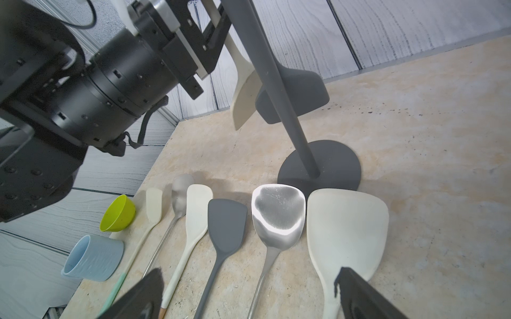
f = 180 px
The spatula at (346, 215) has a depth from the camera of 21.6 cm.
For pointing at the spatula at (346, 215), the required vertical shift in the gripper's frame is down.
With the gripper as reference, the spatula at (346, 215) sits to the right.
